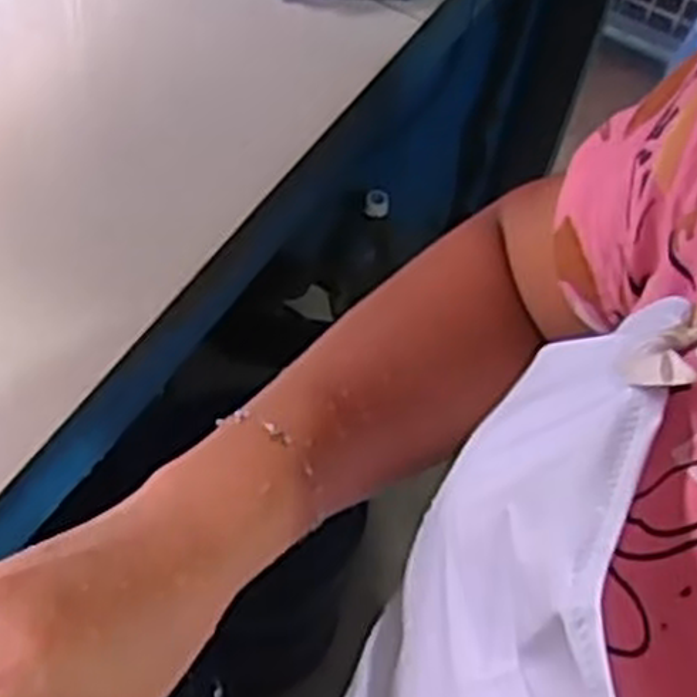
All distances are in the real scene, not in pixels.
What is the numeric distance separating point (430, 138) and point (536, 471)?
1.120m

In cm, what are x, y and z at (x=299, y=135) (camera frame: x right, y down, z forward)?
(-3.7, -16.1, 79.2)

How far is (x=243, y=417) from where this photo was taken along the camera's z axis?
0.405 meters

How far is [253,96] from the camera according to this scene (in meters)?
0.802

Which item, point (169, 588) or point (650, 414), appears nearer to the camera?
point (650, 414)

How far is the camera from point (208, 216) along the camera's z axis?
744 millimetres

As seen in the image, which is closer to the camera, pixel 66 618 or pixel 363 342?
pixel 66 618

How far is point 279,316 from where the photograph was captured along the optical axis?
5.555 feet

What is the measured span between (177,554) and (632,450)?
0.157 meters

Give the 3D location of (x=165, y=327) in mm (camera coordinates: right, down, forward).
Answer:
(-120, -13, 685)

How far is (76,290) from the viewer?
68.7 cm

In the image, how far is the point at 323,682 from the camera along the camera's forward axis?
136.9 cm

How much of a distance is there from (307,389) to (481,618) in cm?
12.8

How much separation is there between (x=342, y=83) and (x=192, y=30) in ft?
0.427

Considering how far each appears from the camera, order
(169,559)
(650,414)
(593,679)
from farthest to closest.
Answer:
(169,559), (650,414), (593,679)

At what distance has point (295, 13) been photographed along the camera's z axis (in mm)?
849

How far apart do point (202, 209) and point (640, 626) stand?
0.525 meters

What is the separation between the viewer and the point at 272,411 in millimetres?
407

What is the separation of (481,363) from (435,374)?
0.019 meters

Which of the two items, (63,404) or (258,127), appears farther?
(258,127)

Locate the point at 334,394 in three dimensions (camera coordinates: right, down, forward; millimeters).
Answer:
(-6, 17, 419)

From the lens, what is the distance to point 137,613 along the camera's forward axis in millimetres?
338

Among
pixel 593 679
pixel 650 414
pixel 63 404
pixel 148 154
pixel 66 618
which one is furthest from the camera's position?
pixel 148 154
